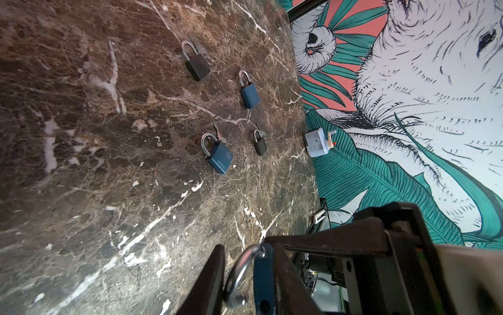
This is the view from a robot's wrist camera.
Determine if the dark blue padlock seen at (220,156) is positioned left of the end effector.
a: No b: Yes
b

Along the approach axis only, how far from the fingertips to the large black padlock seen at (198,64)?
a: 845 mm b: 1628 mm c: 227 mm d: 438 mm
c

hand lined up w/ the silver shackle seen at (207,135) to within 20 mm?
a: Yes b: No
b

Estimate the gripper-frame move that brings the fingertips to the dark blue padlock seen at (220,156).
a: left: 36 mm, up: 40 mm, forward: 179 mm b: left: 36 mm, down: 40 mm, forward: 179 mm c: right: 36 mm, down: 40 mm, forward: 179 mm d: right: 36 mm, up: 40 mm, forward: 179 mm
b

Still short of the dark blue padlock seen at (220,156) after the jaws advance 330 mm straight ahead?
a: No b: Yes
a

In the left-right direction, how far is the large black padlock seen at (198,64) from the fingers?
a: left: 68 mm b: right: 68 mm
a

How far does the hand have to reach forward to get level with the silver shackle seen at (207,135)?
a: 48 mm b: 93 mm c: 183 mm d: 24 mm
c

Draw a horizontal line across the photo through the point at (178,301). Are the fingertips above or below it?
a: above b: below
a

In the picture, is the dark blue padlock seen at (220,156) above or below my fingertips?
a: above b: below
a

